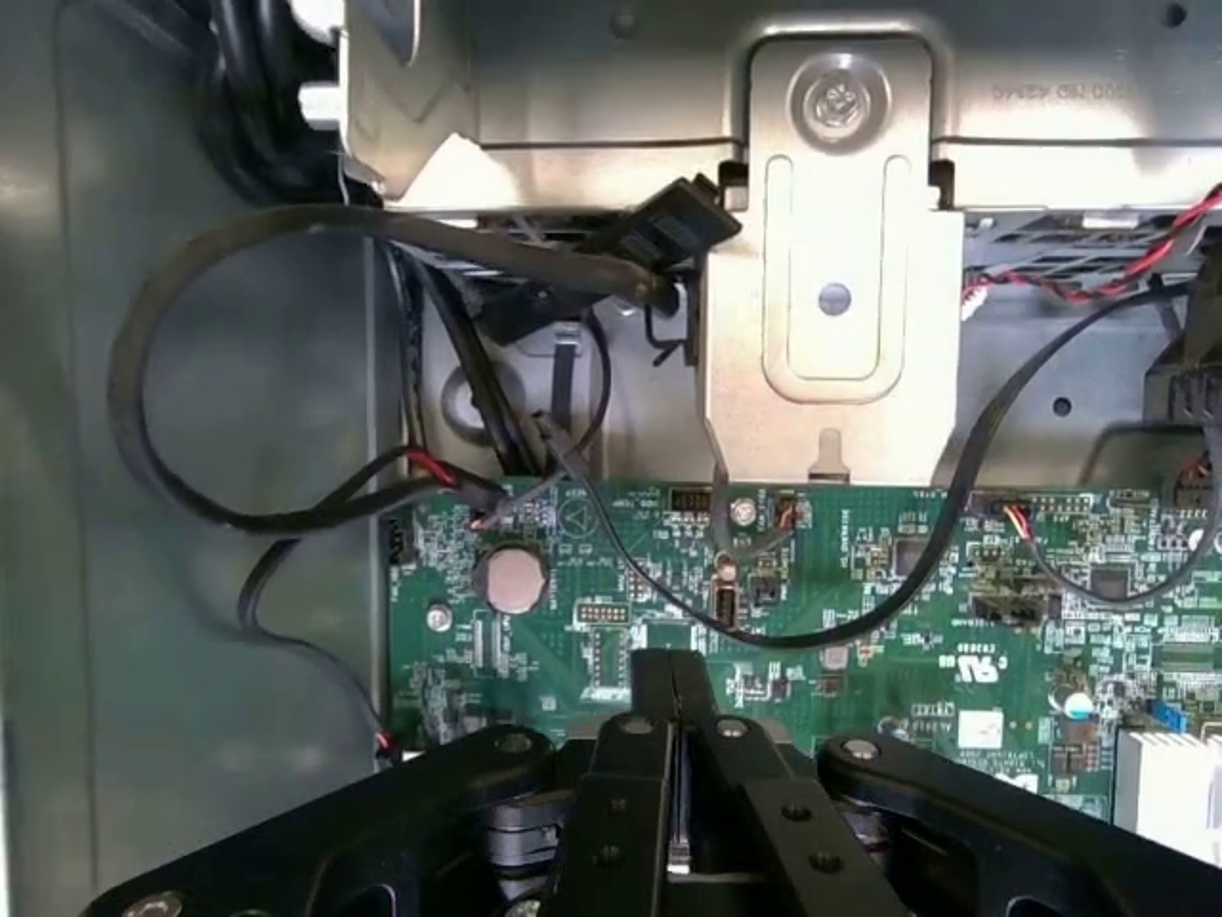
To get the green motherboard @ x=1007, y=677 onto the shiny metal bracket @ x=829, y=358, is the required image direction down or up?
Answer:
up
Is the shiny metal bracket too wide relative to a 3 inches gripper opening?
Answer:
no
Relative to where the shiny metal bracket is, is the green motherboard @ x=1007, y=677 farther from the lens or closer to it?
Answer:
farther
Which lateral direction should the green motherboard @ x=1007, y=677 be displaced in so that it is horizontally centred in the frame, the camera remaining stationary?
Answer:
left
